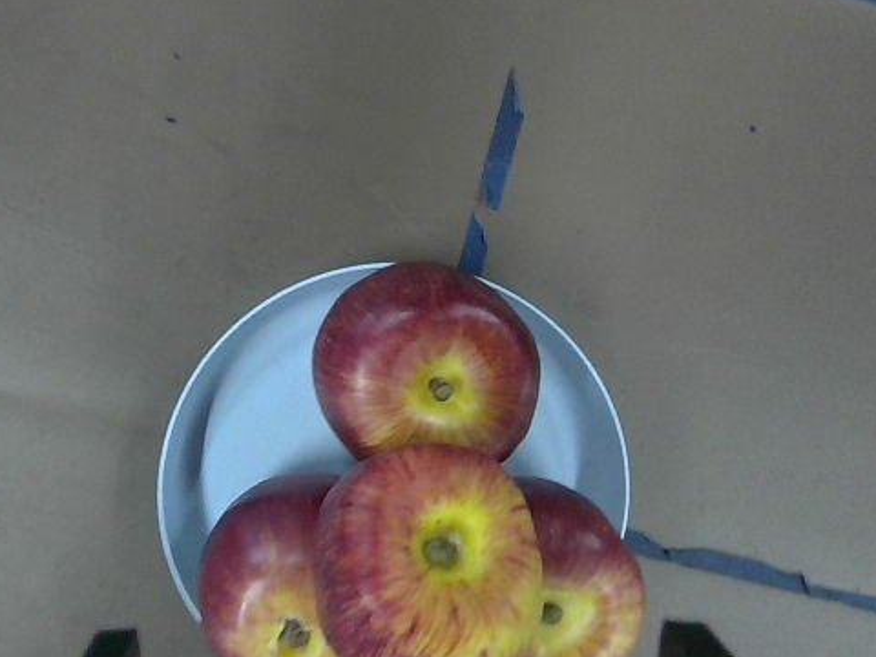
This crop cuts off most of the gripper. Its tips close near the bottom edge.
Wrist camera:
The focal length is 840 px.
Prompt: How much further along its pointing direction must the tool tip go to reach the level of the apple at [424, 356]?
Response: 11.2 cm from the fingertips.

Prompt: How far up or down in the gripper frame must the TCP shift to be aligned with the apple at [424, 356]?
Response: Move the gripper 4.3 cm up.

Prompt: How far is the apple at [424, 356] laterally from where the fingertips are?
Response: 1.7 cm right, approximately.

